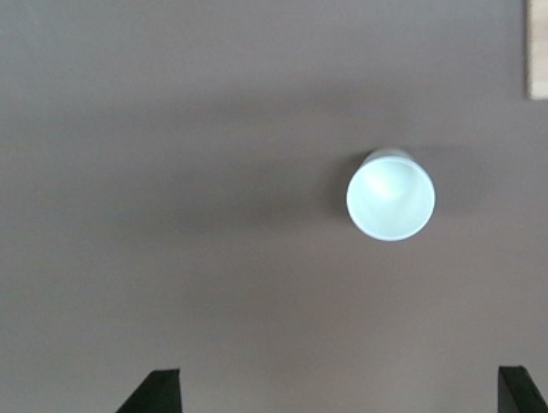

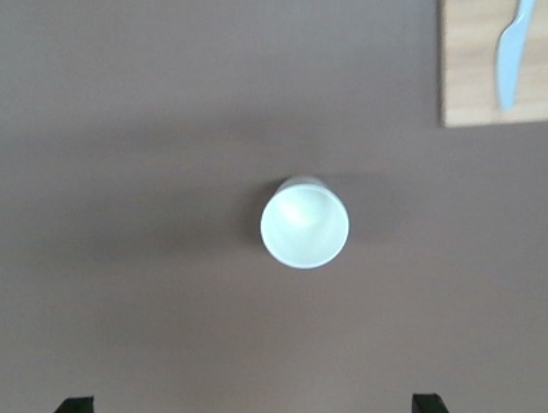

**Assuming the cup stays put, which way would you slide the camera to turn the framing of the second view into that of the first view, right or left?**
Left.

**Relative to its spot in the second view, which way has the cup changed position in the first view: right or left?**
Right.

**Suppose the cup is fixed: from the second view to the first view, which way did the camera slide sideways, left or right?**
Left.

